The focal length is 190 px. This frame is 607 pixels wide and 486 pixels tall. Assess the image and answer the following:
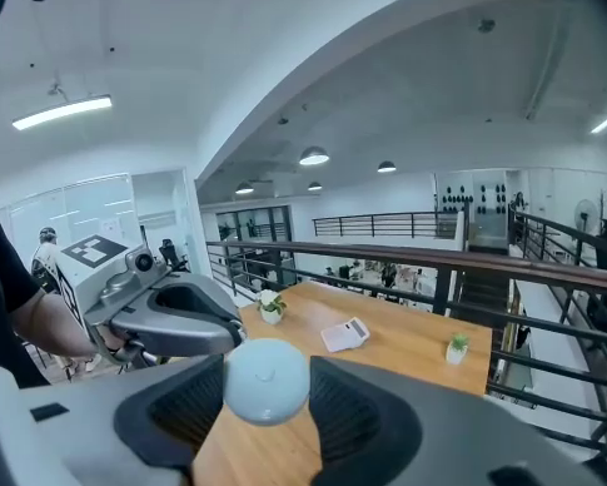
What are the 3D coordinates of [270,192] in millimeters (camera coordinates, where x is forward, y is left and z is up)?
(5692, 970, 1571)

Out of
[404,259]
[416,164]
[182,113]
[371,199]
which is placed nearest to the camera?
[404,259]

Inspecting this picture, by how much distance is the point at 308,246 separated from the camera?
4.442 ft

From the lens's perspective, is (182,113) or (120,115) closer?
(120,115)

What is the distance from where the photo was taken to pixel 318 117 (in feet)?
12.90

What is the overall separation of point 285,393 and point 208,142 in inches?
114.06

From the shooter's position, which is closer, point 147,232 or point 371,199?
point 147,232

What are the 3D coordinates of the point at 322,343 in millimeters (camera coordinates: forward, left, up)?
(607, -74, -347)

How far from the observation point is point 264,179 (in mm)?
5601

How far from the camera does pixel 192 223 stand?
2.88 meters

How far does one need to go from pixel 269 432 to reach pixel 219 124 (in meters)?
2.57

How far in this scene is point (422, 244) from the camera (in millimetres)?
5779

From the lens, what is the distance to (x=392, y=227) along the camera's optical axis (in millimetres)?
6457

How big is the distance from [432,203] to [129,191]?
7.52 m

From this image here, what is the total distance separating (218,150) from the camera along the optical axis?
6.601 ft

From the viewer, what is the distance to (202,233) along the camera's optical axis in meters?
2.98

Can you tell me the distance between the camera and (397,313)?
2.435 ft

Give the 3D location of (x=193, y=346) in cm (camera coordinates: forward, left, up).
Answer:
(10.5, 7.5, -7.2)

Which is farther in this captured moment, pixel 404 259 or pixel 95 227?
pixel 95 227

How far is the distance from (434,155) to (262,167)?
5.26m

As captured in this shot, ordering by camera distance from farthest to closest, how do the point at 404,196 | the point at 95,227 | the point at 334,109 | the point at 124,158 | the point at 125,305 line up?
the point at 404,196
the point at 334,109
the point at 124,158
the point at 95,227
the point at 125,305

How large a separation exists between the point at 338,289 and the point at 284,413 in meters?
1.01

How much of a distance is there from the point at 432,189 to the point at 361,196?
7.906 feet
